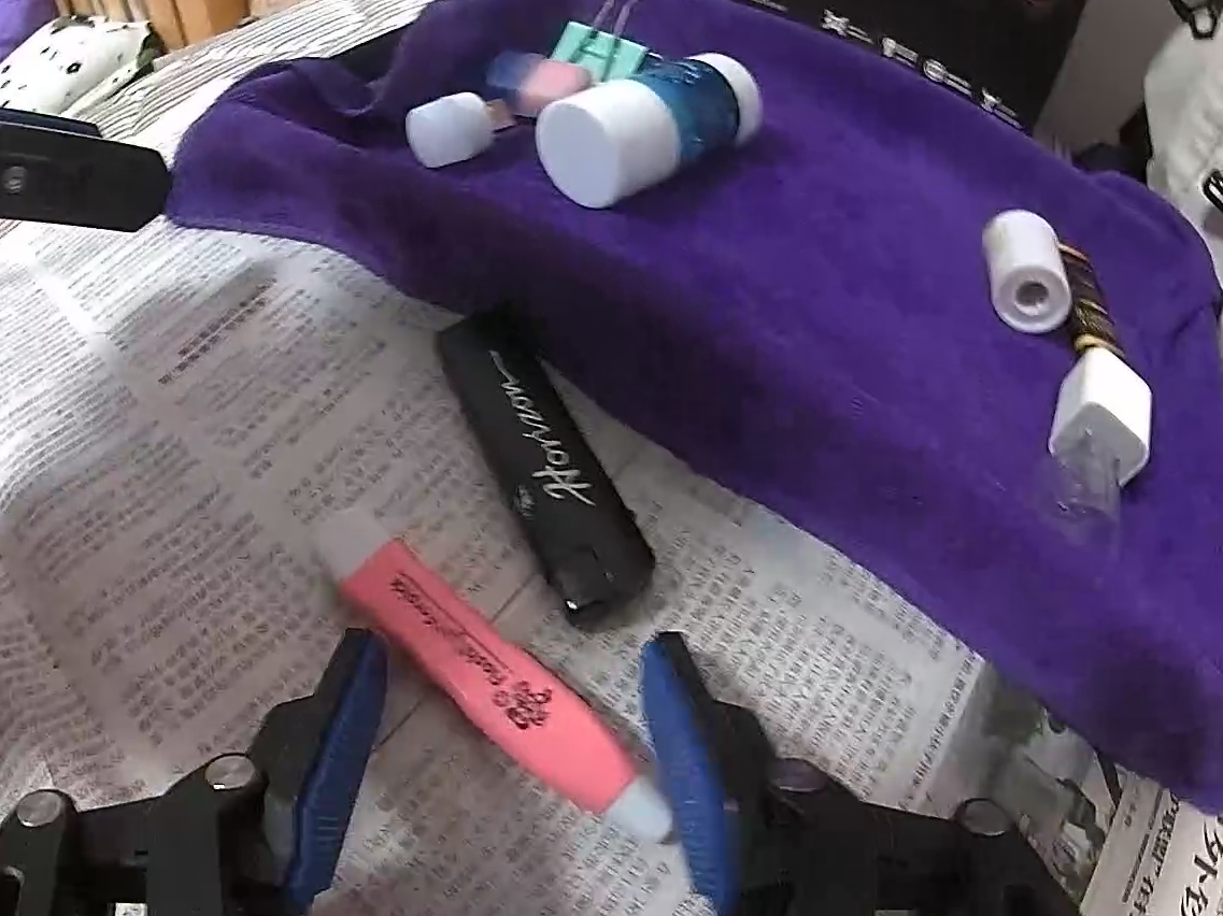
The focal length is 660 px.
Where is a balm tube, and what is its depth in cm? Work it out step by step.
Pixel: (502, 690)
Edges: (466, 713), (522, 649)
Size in pixels = √((522 - 466)² + (713 - 649)²) = 85 px
True size ≈ 1.5 cm
Depth = focal length × true size / size in pixels = 660 × 1.5 / 85 = 11.6 cm
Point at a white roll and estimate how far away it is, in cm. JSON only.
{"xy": [1028, 283], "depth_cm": 15.6}
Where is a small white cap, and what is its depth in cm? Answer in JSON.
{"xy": [449, 128], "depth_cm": 19.3}
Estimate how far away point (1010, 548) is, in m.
0.100
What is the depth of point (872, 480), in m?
0.116
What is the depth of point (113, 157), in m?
0.105
